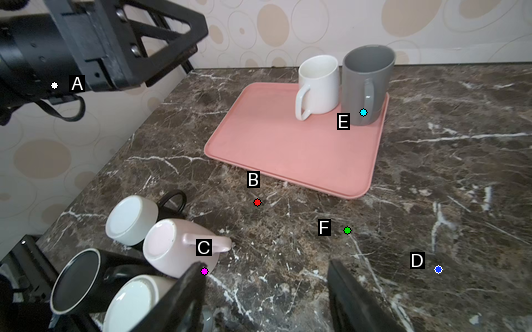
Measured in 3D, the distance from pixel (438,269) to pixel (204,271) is 12 inches.
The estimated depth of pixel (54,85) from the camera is 6 inches.
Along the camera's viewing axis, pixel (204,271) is 4 inches out.
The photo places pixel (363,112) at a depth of 14 inches.
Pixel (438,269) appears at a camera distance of 9 inches.
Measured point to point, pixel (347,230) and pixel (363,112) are 8 inches apart.
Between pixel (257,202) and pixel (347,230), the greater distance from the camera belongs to pixel (257,202).
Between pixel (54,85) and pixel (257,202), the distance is 12 inches.
